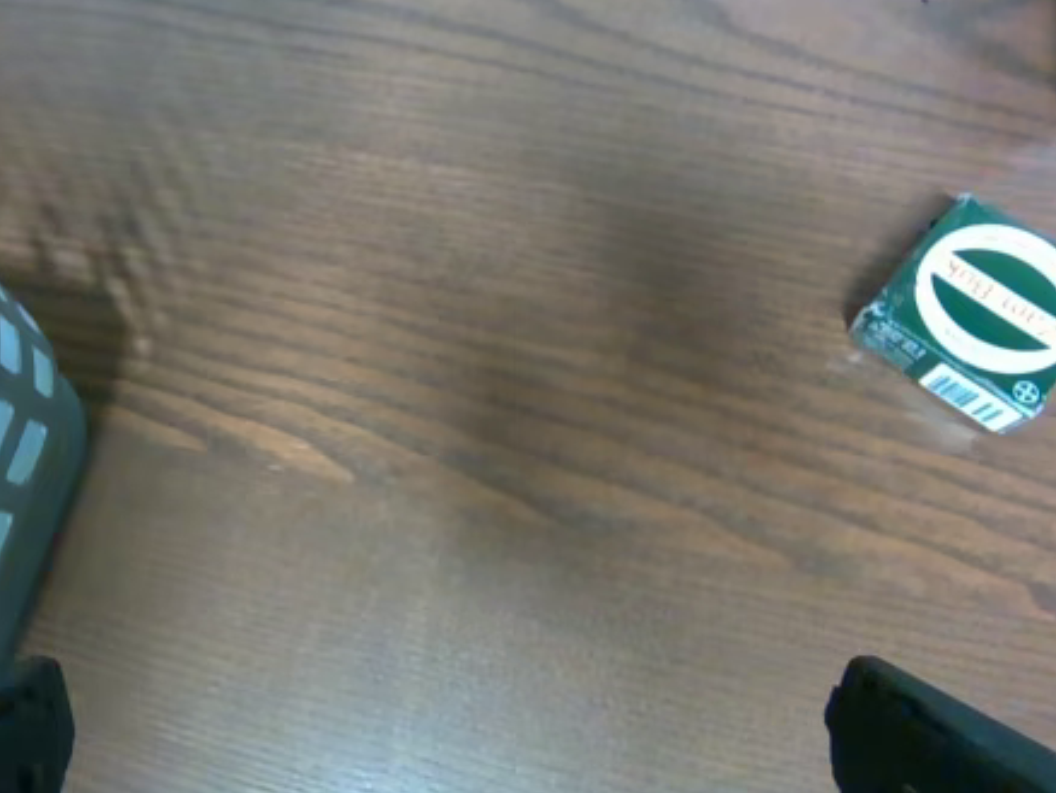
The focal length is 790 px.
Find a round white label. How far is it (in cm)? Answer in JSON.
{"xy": [982, 237], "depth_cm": 28.0}
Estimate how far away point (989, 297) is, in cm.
27.3
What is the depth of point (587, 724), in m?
0.269
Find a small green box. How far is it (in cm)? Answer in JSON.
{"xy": [994, 304], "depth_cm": 27.3}
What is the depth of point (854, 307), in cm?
30.5
